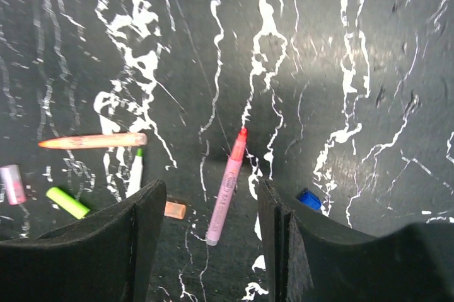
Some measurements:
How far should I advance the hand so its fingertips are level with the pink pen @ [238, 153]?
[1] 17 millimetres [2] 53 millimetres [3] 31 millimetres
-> [2]
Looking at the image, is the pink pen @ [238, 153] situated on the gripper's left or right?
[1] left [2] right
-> [2]
